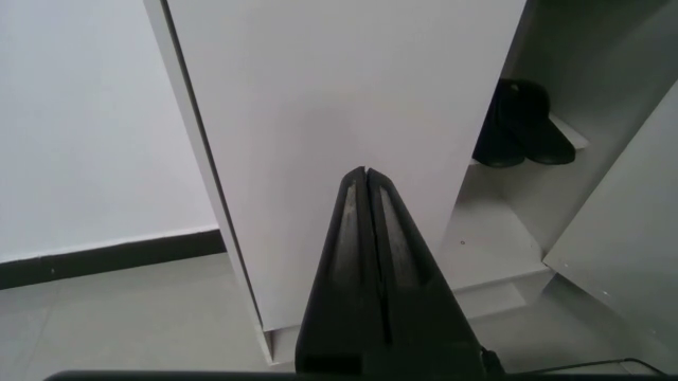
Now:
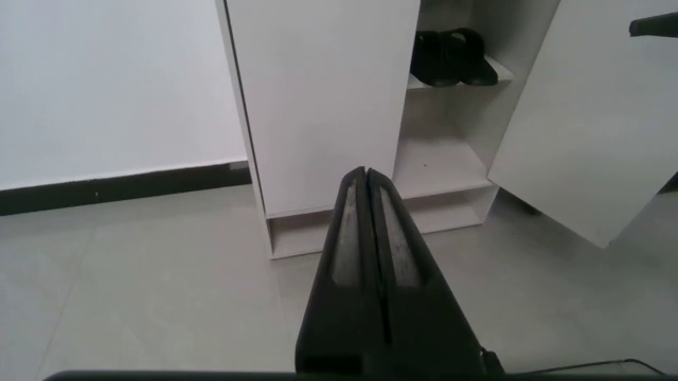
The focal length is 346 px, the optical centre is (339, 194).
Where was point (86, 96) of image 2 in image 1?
[26, 165]
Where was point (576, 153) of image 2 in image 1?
out of view
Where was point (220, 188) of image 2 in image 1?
[208, 259]
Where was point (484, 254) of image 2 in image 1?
[534, 351]
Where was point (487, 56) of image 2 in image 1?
[552, 116]
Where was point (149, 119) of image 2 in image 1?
[114, 187]
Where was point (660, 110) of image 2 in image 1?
out of view
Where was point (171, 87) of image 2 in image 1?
[139, 150]
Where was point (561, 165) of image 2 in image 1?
[658, 270]
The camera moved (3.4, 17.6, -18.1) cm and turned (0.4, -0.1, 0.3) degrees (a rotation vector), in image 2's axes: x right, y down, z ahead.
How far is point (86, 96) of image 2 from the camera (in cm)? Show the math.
Same point in image 1: (26, 165)
Lens distortion: small
With the camera's turn undone = (26, 165) rotated by (-0.4, 0.1, -0.3) degrees = (27, 169)
Disparity in y = 169 - 96 = 73 px
Pixels from centre = 169 - 194 = -25 px
Depth = (focal length * move down - pixels from centre * move ahead) / disparity = (346 * 17.6 - (-25) * (-18.1)) / 73 = (6089.6 - 452.5) / 73 = 5637.1 / 73 = 77.2 cm
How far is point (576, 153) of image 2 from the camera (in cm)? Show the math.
Same point in image 1: out of view, so can't triangulate
Depth by eye ~ 67.4 cm
